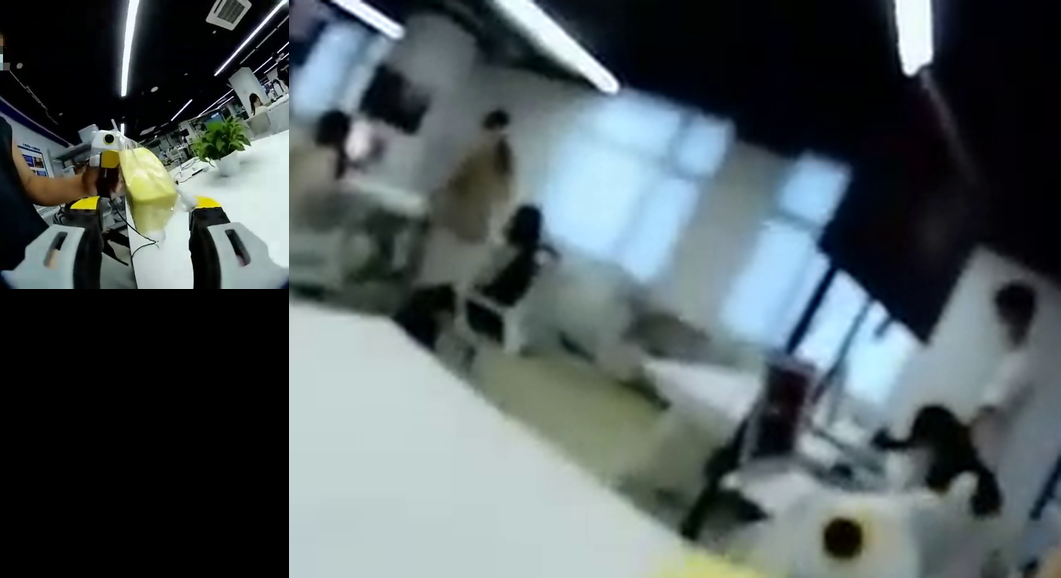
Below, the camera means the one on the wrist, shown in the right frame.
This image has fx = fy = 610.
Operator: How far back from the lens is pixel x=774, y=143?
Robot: 4.70m
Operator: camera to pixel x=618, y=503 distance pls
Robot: 0.95m
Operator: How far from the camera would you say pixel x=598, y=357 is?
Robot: 4.75m
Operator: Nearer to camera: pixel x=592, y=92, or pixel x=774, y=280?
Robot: pixel x=774, y=280
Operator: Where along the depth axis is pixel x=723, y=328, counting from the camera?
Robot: 4.54m
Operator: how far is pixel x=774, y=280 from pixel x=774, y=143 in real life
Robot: 1.14m
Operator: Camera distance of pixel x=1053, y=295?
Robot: 3.73m
